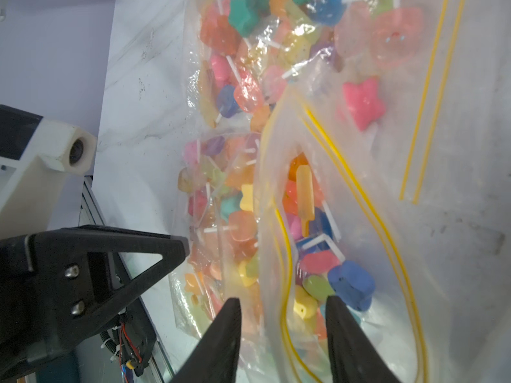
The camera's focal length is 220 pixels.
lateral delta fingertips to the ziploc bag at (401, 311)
Right: 5.9 centimetres
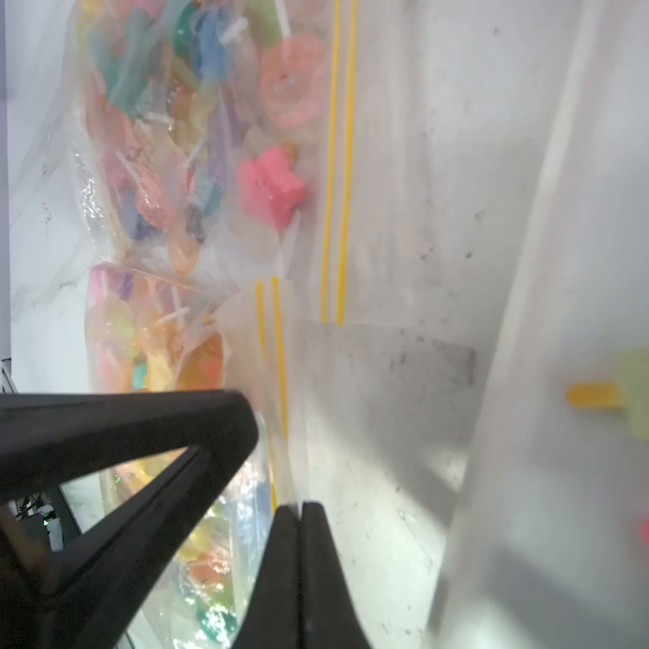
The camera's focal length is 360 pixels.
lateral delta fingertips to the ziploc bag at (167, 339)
Left: 5.9 centimetres
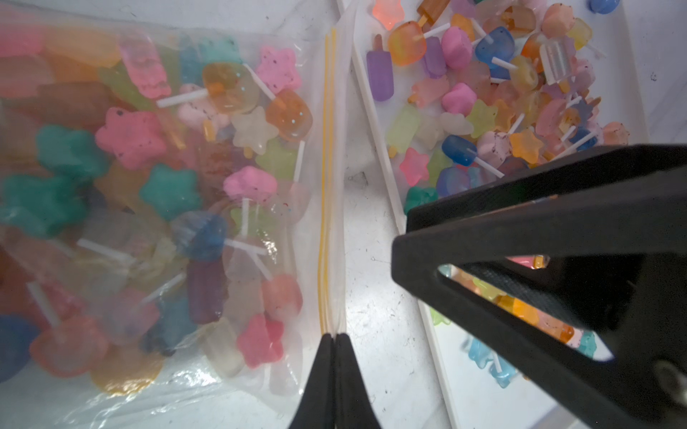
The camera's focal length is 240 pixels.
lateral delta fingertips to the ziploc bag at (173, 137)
Left: 7.2 centimetres
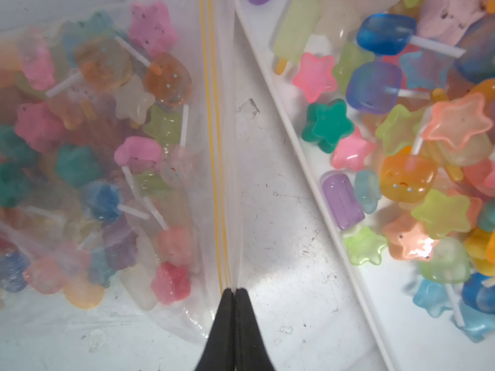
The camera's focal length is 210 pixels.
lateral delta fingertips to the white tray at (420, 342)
Right: 10.7 centimetres
